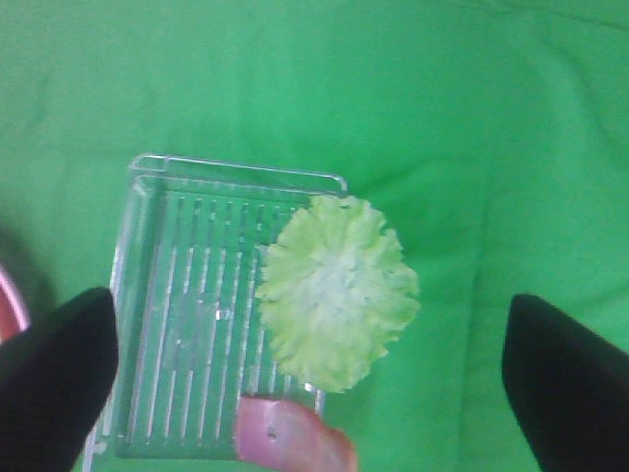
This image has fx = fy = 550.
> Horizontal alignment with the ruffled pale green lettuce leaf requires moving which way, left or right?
Right!
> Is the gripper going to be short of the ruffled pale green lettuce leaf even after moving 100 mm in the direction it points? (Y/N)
Y
